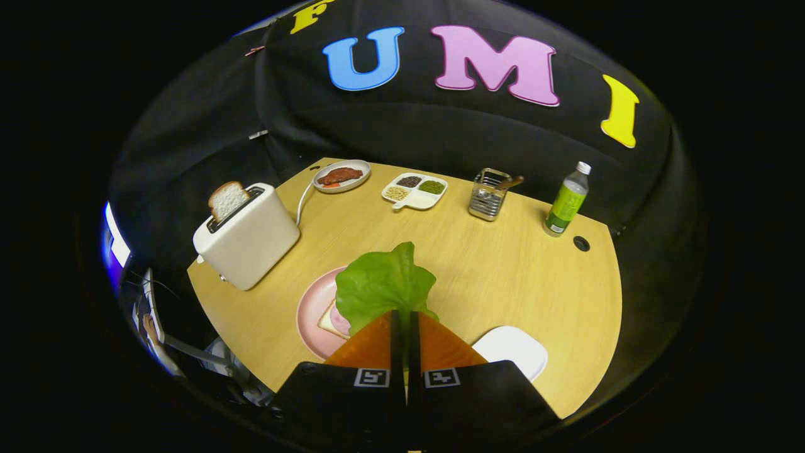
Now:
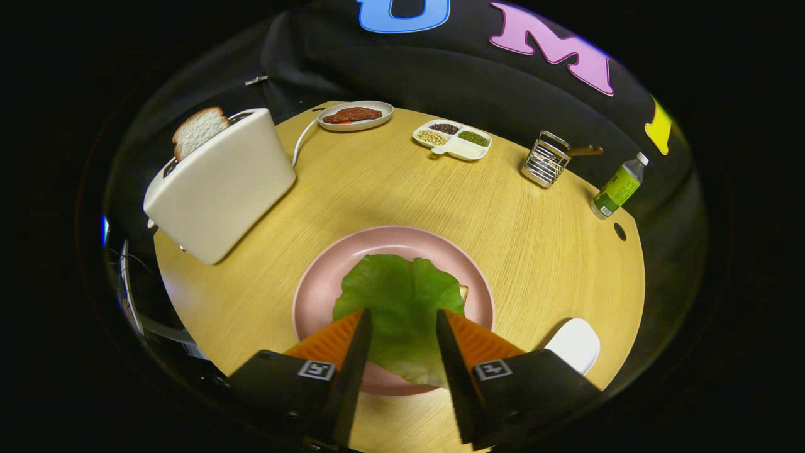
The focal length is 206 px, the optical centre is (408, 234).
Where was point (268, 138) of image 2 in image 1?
[278, 208]
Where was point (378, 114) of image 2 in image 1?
[359, 174]
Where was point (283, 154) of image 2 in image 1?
[289, 218]
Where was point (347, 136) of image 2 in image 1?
[336, 197]
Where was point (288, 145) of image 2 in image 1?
[293, 205]
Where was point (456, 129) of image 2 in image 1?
[419, 181]
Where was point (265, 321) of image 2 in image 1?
[281, 324]
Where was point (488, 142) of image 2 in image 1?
[443, 188]
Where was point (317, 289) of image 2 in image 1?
[312, 303]
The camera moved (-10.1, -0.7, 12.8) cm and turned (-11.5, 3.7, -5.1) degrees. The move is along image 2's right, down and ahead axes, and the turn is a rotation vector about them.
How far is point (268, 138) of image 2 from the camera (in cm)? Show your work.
Same point in image 1: (278, 208)
Lens distortion: too large to triangulate
Depth ≈ 19.9 cm
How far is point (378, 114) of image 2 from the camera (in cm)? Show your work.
Same point in image 1: (359, 174)
Lens distortion: too large to triangulate
Depth ≈ 45.6 cm
